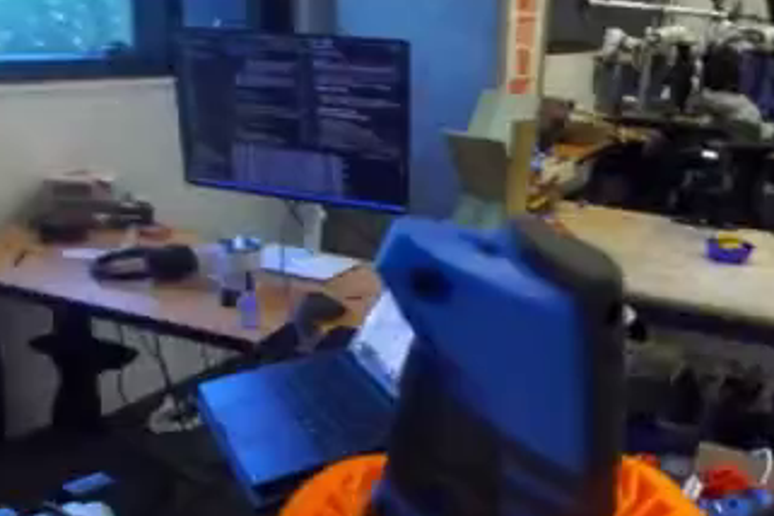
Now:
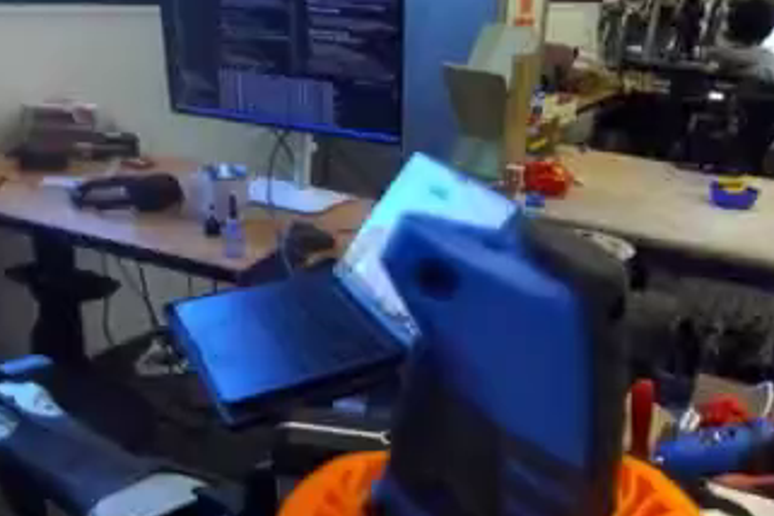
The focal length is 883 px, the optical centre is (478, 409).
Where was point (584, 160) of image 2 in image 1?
[582, 217]
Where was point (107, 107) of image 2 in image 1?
[123, 179]
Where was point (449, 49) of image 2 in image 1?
[451, 116]
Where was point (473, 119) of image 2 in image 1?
[475, 178]
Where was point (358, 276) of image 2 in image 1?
[370, 349]
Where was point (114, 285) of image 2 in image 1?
[131, 354]
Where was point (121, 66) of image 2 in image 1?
[137, 138]
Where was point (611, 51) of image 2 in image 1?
[606, 102]
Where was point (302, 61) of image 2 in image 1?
[311, 137]
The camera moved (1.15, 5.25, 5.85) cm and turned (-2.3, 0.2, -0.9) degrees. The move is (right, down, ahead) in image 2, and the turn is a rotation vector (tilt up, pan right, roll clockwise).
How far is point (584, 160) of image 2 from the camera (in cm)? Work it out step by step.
Same point in image 1: (582, 217)
Lens distortion: small
Without the rotation = (582, 217) rotated by (2.3, -0.2, 0.9) degrees = (583, 181)
Disparity in y = 181 - 160 = 21 px
Pixels from centre = 181 - 409 = -228 px
Depth = (focal length · move down - pixels from centre · move ahead) / disparity = (883 · 5.25 - (-228) · 5.85) / 21 = (4635.75 - (-1333.8)) / 21 = 5969.55 / 21 = 284.3 cm
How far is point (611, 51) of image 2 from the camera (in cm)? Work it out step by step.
Same point in image 1: (606, 102)
Lens distortion: small
Without the rotation = (606, 102) rotated by (2.3, -0.2, 0.9) degrees = (610, 64)
Disparity in y = 64 - 51 = 13 px
Pixels from centre = 64 - 409 = -345 px
Depth = (focal length · move down - pixels from centre · move ahead) / disparity = (883 · 5.25 - (-345) · 5.85) / 13 = (4635.75 - (-2018.25)) / 13 = 6654 / 13 = 511.8 cm
